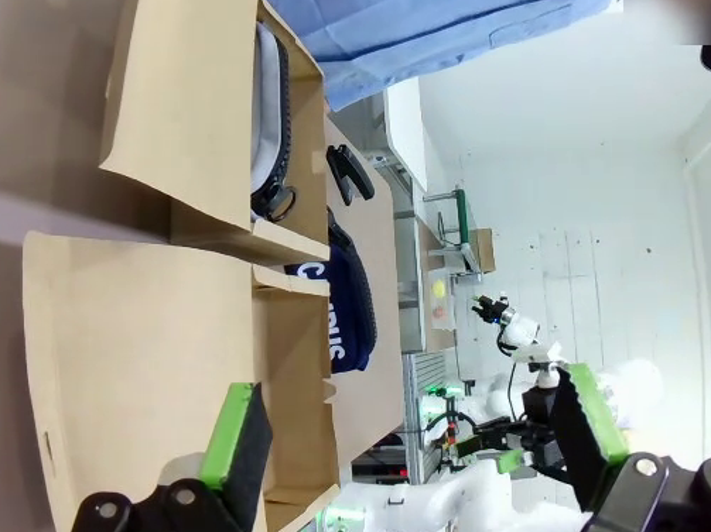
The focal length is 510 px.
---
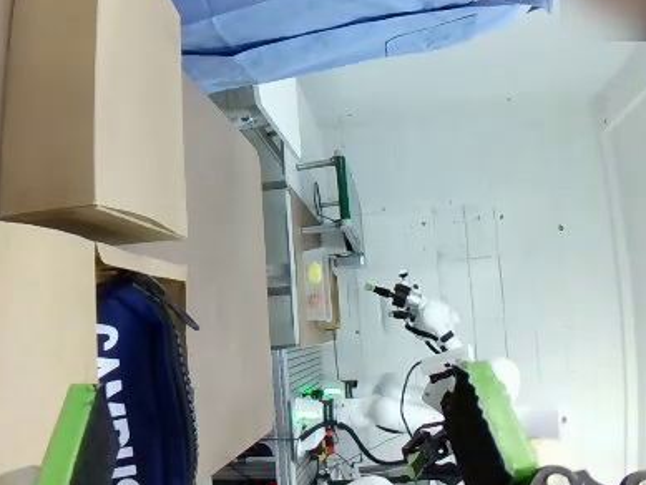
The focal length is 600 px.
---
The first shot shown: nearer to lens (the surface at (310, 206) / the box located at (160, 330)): the box located at (160, 330)
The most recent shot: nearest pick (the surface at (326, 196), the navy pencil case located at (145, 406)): the navy pencil case located at (145, 406)
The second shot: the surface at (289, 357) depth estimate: 2114 millimeters
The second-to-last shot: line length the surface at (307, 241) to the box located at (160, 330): 241 millimeters
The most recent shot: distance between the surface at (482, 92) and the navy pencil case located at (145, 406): 3384 millimeters
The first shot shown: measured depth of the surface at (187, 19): 303 millimeters
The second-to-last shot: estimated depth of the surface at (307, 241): 527 millimeters
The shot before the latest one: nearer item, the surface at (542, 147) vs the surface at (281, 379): the surface at (281, 379)
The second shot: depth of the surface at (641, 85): 3141 millimeters
